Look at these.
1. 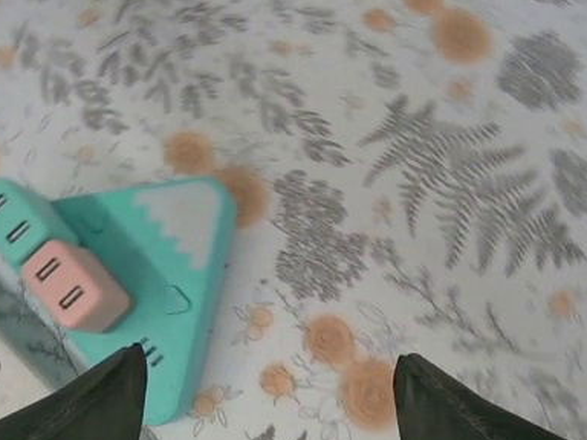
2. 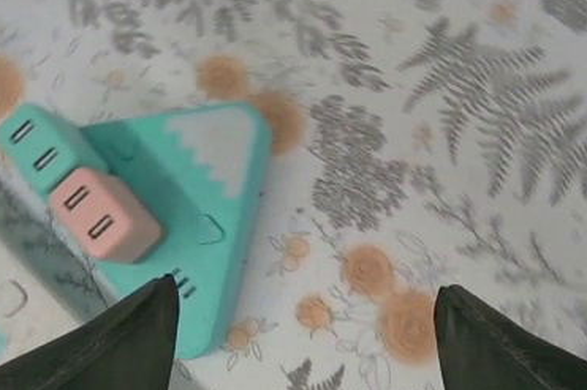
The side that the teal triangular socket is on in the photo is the left.
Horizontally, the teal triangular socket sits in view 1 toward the left.
